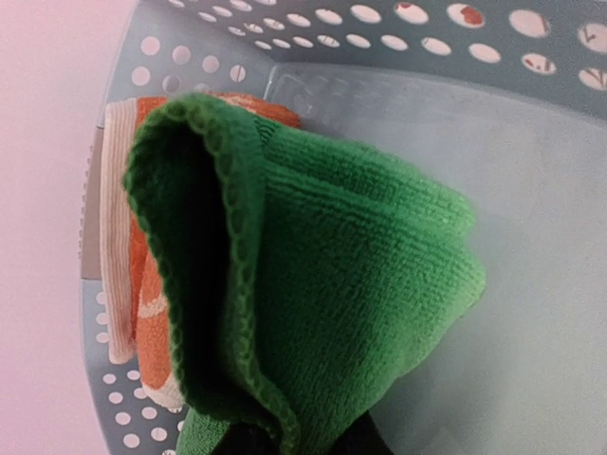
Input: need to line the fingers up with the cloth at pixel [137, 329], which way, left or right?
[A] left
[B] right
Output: [A]
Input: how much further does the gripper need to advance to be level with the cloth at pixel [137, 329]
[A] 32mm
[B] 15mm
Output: [A]
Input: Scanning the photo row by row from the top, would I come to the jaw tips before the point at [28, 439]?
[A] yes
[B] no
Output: [A]
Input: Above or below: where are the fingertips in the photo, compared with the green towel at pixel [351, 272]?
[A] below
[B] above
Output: [A]
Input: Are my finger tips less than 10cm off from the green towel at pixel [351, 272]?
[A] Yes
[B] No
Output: [A]
